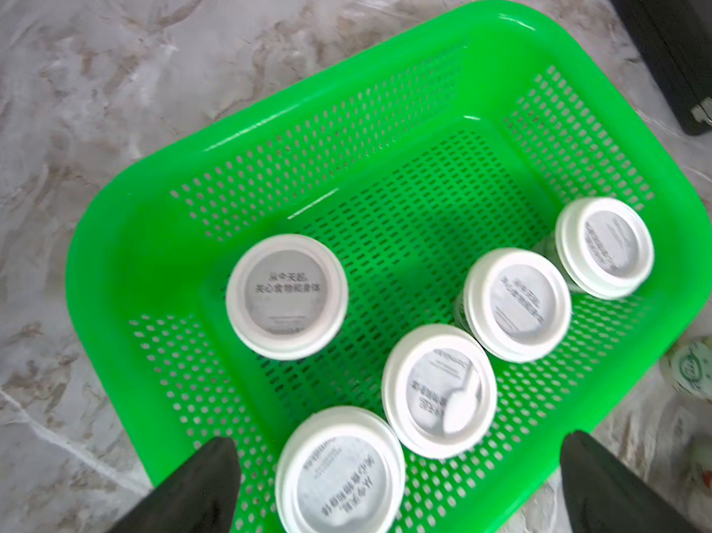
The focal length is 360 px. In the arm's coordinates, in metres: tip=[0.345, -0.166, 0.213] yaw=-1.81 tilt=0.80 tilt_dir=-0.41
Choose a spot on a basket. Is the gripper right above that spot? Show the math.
Basket: pixel (112, 269)
Going straight down, the gripper lands at: (361, 409)
Offset right in the image ≈ -0.138 m
Offset up in the image ≈ 0.069 m
Image right, in the arm's axes = (cos(yaw), sin(yaw)) = (cos(-1.81), sin(-1.81)) = (-0.237, -0.972)
Image up, in the arm's axes = (-sin(yaw), cos(yaw)) = (0.972, -0.237)
Move = offset right × image right + offset up × image up = -0.138 × (-0.237, -0.972) + 0.069 × (0.972, -0.237) = (0.100, 0.118) m
Target = tip + move = (0.345, -0.166) + (0.100, 0.118) = (0.445, -0.048) m
Distance to move = √(0.100² + 0.118²) = 0.155 m
Lined up (within 0.02 m)? 0.155 ≥ 0.02, so no
